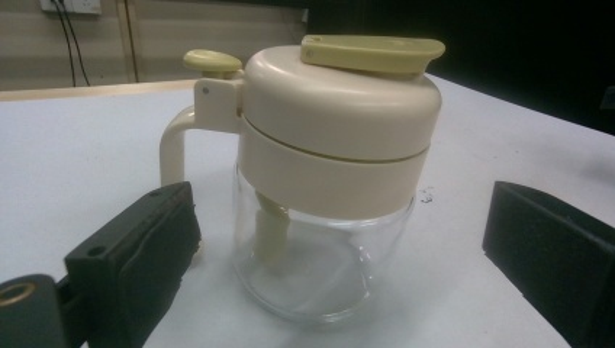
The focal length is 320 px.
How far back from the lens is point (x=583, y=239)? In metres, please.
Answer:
0.061
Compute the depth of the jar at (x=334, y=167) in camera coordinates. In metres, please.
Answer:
0.105
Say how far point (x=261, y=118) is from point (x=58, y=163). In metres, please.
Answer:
0.215
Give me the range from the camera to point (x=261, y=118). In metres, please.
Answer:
0.109
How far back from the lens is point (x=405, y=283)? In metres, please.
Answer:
0.188
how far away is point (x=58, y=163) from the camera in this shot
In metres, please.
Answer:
0.237
